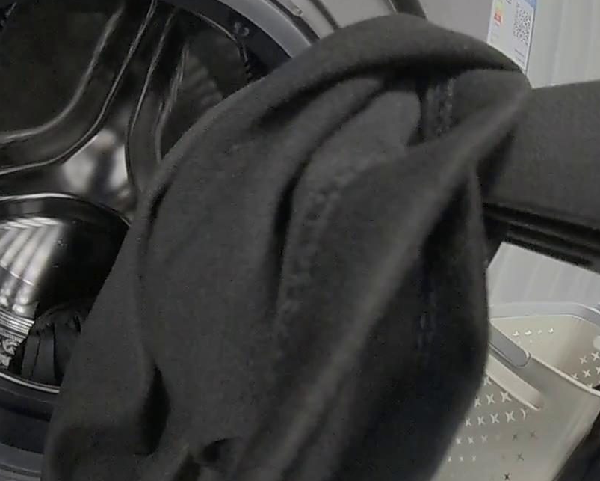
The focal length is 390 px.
Operator: distance from camera to the spot at pixel (118, 117)? (Unit: meters) A rough figure will do. Just the number.
Robot: 0.40
Operator: Can you tell if the spot at pixel (86, 47) is more than 0.25 m away from the camera? Answer yes or no.
Robot: yes
Operator: In terms of distance from the camera, by what margin does the spot at pixel (130, 204) exceed the spot at pixel (73, 78)? (Unit: meters) A rough figure will do. Just the number.
Robot: 0.08
Operator: How far is the spot at pixel (49, 176) from the spot at pixel (474, 16)? (Unit: meters) A rough figure will do. Just the number.
Robot: 0.44
Operator: I want to know how far the spot at pixel (474, 16) is from the camera. (Unit: meters) A rough figure will do. Just the number.
Robot: 0.24
Operator: the depth at the spot at pixel (49, 176)? (Unit: meters) A rough figure will do. Just the number.
Robot: 0.38
Operator: For this image, determine the depth of the spot at pixel (59, 201). (Unit: meters) A rough figure will do. Just the number.
Robot: 0.40
